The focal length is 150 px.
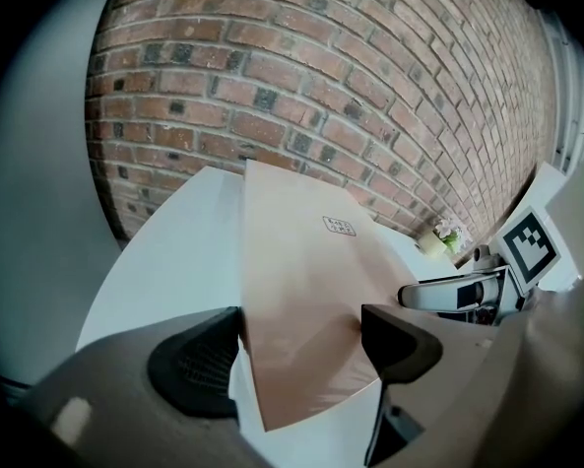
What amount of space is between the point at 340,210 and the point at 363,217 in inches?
1.90

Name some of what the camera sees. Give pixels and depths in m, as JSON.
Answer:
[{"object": "folder", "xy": [306, 282], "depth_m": 0.107}]

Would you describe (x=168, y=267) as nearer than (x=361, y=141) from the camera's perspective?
Yes

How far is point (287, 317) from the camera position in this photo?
0.287ft

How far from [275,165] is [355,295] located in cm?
30.7

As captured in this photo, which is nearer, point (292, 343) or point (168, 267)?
point (292, 343)

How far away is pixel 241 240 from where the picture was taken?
0.370 ft

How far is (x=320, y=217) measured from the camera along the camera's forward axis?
0.156 m

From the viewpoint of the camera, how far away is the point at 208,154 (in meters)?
0.284

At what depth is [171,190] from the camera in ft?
1.068

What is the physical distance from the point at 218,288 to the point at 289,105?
12.82 inches

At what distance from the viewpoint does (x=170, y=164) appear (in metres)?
0.281

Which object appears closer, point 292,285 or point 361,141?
point 292,285

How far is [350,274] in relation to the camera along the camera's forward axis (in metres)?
0.123

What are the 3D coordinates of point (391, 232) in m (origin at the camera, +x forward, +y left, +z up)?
(0.454, -0.343, 0.008)

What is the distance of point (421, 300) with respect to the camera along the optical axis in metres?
0.108

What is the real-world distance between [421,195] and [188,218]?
24.66 inches

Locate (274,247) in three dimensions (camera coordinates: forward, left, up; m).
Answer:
(0.116, 0.014, -0.011)
